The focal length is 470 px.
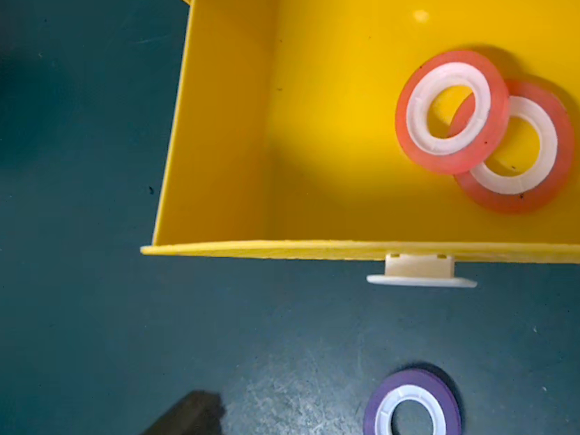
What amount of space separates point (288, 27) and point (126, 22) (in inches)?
9.00

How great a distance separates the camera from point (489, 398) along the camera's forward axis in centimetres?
24.8

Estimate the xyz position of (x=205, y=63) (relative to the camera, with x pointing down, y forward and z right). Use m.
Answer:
(-0.060, 0.205, -0.032)

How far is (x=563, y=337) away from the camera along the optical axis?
0.234 m

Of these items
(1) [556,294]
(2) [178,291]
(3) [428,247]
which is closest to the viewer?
(3) [428,247]

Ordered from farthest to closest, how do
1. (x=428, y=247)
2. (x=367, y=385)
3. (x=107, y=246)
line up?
(x=107, y=246)
(x=367, y=385)
(x=428, y=247)

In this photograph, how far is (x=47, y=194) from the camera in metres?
0.425

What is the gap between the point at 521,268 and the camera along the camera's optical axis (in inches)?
9.81

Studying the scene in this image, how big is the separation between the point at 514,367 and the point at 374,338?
0.269ft

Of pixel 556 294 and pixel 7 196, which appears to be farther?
pixel 7 196

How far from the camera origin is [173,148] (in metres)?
0.192

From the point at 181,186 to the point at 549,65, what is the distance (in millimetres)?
168

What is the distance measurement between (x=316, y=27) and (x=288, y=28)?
15 mm

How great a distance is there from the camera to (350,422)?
28.3 cm

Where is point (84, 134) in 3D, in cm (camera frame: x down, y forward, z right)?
(-6.4, 42.1, -15.1)

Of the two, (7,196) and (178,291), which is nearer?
(178,291)

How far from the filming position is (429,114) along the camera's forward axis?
203 mm

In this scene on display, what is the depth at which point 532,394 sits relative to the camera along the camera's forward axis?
0.237m

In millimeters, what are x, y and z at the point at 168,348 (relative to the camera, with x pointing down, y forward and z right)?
(77, 349, -71)

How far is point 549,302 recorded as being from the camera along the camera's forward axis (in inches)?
9.42

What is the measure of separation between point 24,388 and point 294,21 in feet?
0.993

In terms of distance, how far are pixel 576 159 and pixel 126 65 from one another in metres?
0.355

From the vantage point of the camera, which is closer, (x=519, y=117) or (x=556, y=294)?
(x=519, y=117)
